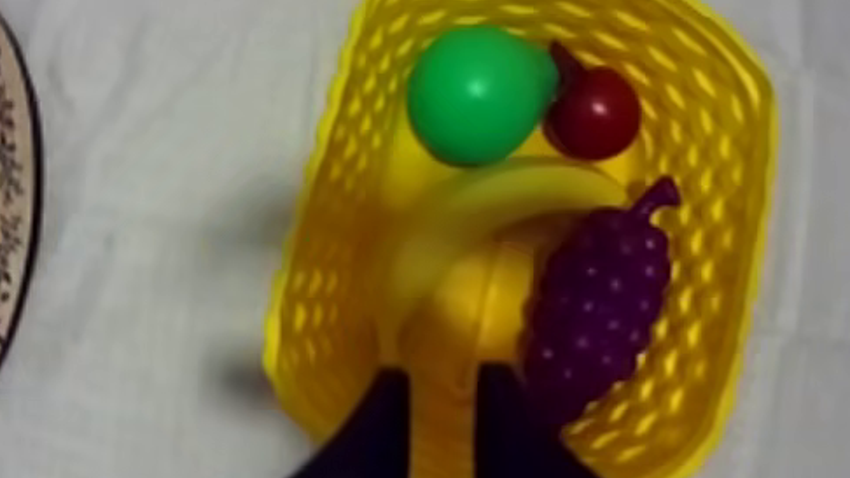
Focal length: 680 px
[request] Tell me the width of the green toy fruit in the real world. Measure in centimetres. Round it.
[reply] 6
